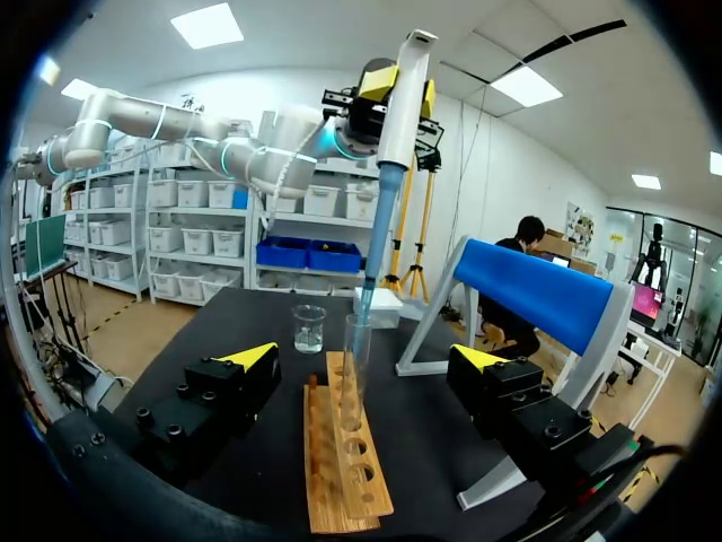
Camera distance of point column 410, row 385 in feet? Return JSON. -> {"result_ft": 1.3}
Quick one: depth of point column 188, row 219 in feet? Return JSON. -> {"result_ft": 6.5}
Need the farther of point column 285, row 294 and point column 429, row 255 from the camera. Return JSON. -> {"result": "point column 429, row 255"}
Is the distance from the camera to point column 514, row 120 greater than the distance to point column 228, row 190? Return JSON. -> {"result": true}
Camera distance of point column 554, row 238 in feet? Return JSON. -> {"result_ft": 8.3}
